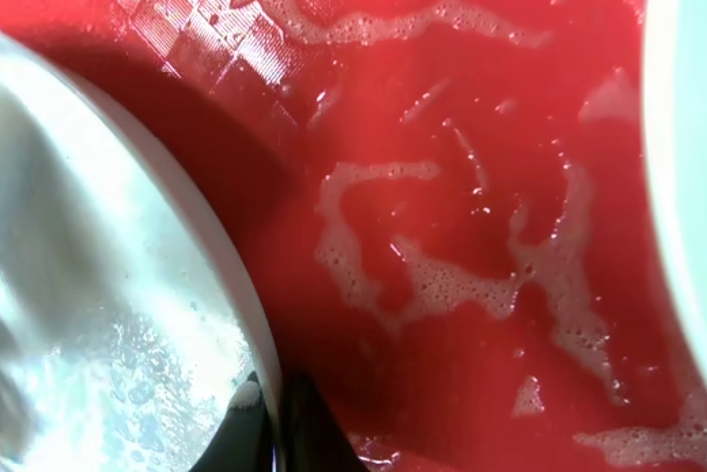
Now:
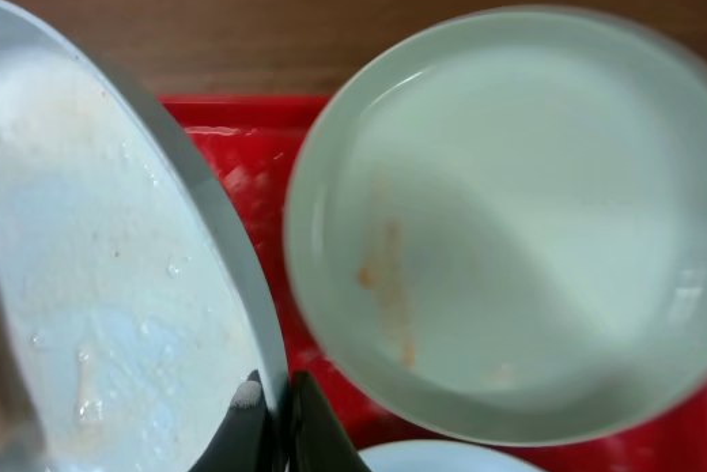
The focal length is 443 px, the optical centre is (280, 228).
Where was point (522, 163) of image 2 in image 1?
out of view
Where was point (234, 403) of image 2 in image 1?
on the gripper
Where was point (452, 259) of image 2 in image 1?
out of view
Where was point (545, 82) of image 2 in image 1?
out of view
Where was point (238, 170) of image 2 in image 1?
out of view
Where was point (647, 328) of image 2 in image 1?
out of view
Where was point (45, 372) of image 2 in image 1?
out of view
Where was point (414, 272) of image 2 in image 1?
out of view
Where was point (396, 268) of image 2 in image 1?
out of view
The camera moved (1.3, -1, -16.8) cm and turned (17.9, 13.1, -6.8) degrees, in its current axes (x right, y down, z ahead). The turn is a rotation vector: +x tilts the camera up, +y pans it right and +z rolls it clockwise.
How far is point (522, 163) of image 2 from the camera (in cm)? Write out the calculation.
Same point in image 1: out of view, so can't triangulate
Depth by eye: about 20.7 cm
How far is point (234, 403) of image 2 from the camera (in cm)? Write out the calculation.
Same point in image 1: it moves with the camera, so can't triangulate
Depth by eye: about 7.6 cm
